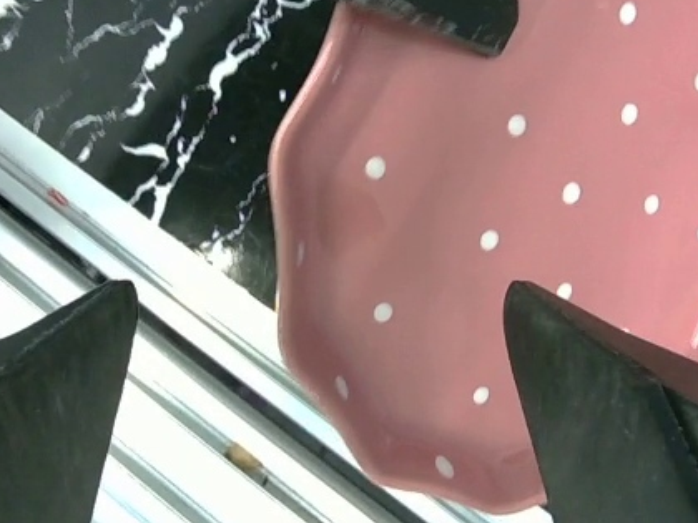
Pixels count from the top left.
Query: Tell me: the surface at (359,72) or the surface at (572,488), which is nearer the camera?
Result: The surface at (572,488) is nearer the lens.
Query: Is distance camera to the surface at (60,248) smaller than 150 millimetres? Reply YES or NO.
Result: NO.
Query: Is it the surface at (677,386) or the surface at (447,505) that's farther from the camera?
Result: Farther: the surface at (447,505)
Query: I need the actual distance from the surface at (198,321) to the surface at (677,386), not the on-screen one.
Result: Somewhere around 231 millimetres.
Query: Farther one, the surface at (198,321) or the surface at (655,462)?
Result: I'd go with the surface at (198,321).
